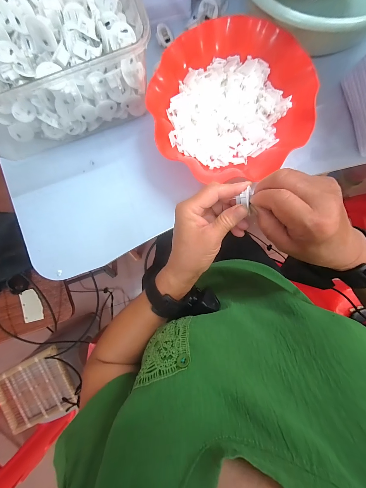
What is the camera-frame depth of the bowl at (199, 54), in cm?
31.6
